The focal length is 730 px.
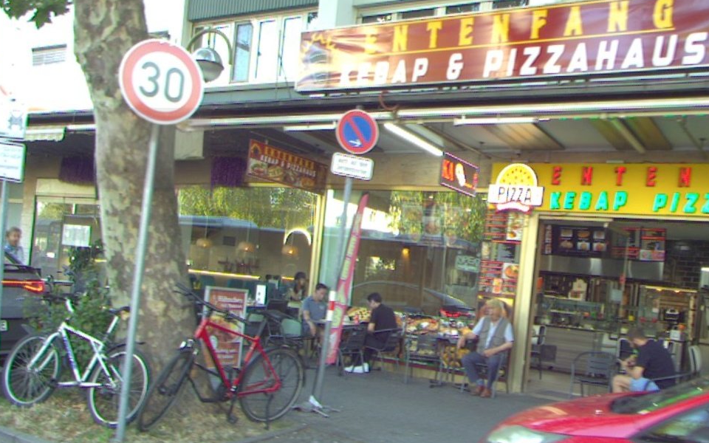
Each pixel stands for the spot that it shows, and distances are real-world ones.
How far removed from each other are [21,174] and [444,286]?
9405mm

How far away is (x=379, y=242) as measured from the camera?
41.9 ft

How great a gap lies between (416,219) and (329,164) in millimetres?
1891

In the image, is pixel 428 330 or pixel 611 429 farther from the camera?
pixel 428 330

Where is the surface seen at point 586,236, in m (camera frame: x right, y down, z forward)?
(4.20, 0.26, 12.91)

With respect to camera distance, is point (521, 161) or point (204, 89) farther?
point (521, 161)

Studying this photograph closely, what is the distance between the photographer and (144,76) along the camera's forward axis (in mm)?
5629

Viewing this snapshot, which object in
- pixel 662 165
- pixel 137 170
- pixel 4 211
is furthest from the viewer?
pixel 4 211

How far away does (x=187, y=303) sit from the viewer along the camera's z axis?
6434 millimetres

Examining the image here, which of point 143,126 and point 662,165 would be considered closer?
point 143,126

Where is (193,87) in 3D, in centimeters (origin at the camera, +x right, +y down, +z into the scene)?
(-120, -96, 577)

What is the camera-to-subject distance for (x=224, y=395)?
6.44 metres

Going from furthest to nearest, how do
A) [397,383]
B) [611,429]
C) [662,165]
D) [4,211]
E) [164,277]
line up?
[4,211], [397,383], [662,165], [164,277], [611,429]

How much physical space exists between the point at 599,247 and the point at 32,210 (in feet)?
40.3

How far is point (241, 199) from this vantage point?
16.7m

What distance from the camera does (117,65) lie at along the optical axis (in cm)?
546

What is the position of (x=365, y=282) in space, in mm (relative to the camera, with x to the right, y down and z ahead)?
(191, 1006, 12468)

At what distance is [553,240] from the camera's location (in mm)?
13315

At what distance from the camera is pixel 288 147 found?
11492mm

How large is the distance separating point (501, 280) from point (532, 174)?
4.95 ft

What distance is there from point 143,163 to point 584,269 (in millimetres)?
11089

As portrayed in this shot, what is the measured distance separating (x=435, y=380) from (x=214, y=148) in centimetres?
563

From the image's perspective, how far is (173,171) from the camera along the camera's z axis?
5703 mm
